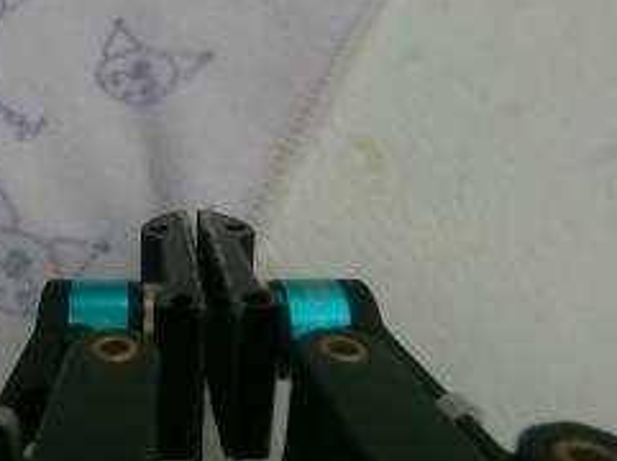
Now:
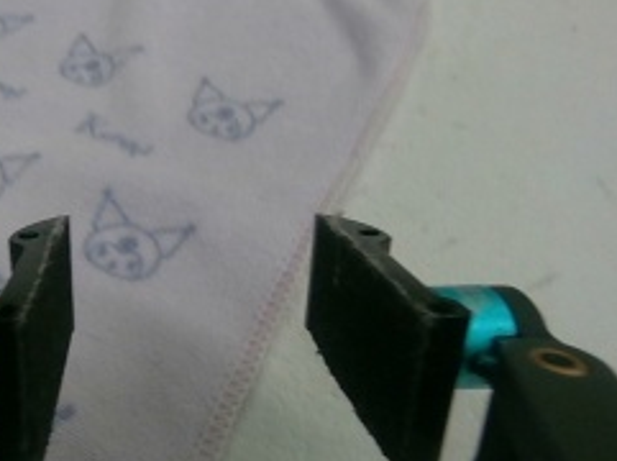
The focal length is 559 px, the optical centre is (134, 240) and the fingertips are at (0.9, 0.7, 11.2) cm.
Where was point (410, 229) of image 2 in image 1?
[465, 95]
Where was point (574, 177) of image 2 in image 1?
out of view
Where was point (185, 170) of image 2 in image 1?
out of view
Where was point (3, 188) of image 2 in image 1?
[3, 15]
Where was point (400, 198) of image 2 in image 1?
[453, 58]
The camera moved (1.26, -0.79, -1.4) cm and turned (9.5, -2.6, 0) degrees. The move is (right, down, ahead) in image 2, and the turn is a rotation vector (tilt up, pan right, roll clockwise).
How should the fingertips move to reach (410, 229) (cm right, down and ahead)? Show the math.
In image 1: (465, 95)
Lens distortion: small
Without the rotation = (465, 95) rotated by (-9.5, 2.6, 0) degrees = (490, 188)
Disparity in x = 490 - 410 = 80 px
Pixels from centre = 490 - 134 = 356 px
Depth = (focal length * move right - pixels from centre * move ahead) / disparity = (559 * 1.26 - 356 * (-1.4)) / 80 = (704.34 - (-498.4)) / 80 = 1202.74 / 80 = 15.0 cm
Right of the camera = (x - centre x) * depth / focal length = (410 - 134) * 15.0 / 559 = 7.4 cm
Down from the camera = (y - centre y) * depth / focal length = (229 - 240) * 15.0 / 559 = -0.3 cm
Offset = (right, down, depth) - fingertips = (7.4, -0.3, 15.0) - (0.9, 0.7, 11.2) = (6.5, -1.0, 3.8) cm
Would the fingertips close on that exact spot? no
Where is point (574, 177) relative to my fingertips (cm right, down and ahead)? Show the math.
In image 1: out of view, so can't triangulate
Estimated depth: about 15.7 cm
Right of the camera = (x - centre x) * depth / focal length = (574 - 134) * 15.7 / 559 = 12.4 cm
Down from the camera = (y - centre y) * depth / focal length = (177 - 240) * 15.7 / 559 = -1.8 cm
Offset = (right, down, depth) - fingertips = (12.4, -1.8, 15.7) - (0.9, 0.7, 11.2) = (11.5, -2.5, 4.5) cm
Would the fingertips close on that exact spot? no
